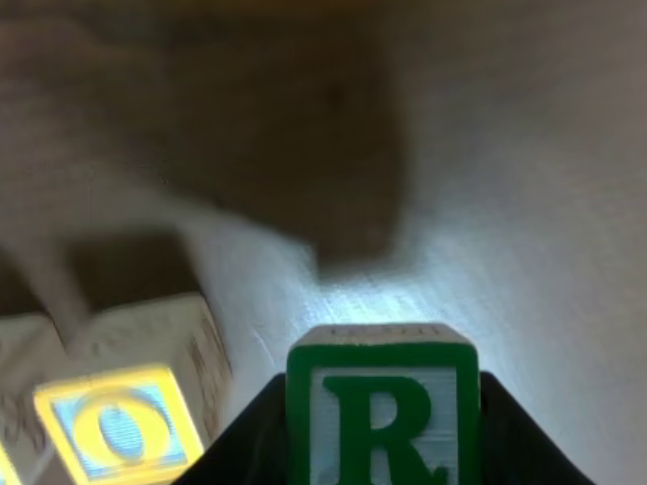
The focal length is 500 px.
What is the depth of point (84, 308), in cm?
12.6
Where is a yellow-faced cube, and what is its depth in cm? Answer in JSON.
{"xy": [128, 403], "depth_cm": 10.1}
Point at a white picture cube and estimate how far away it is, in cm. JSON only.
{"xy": [382, 379], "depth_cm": 7.6}
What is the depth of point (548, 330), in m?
0.14
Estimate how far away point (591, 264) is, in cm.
13.4
